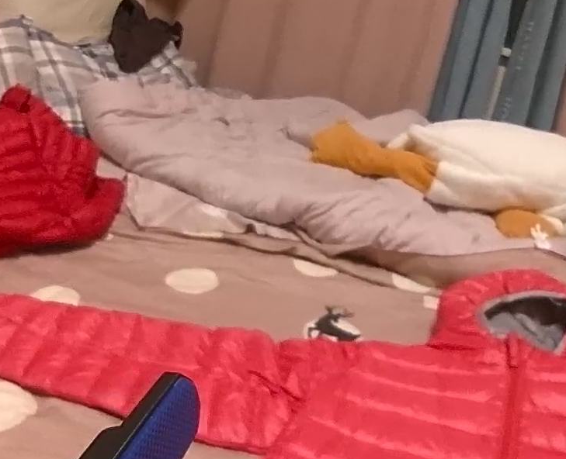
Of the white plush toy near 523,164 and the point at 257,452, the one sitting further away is the white plush toy near 523,164.
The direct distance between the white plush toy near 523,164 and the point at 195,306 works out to 61.7 centimetres.
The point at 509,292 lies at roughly 55.1 centimetres from the camera.
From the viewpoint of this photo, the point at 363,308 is 59.9 centimetres away.
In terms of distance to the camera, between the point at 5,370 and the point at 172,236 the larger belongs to the point at 172,236.
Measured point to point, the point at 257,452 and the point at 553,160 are 73.9 centimetres apart.
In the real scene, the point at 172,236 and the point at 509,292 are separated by 48.2 centimetres, point to point.
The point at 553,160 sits 77.9 centimetres from the camera.
